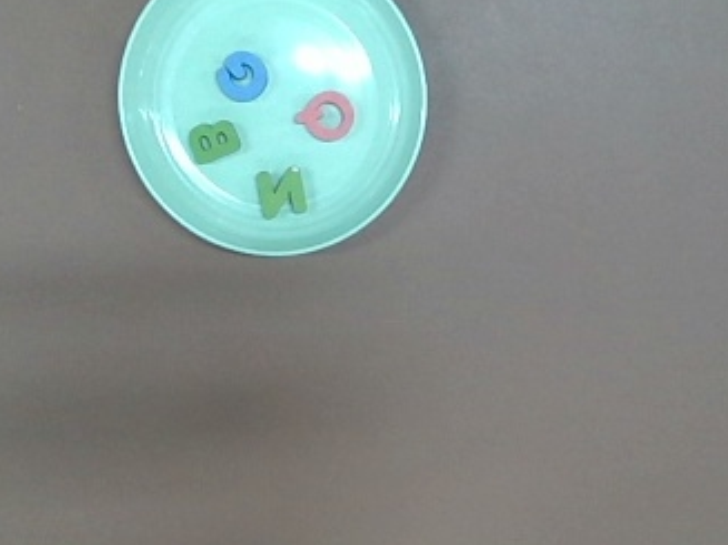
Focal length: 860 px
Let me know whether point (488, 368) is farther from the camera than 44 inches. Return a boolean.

False

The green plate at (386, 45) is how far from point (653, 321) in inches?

10.4 inches

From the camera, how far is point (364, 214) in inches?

22.4 inches

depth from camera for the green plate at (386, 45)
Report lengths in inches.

22.2 inches

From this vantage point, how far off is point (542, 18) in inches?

22.5 inches

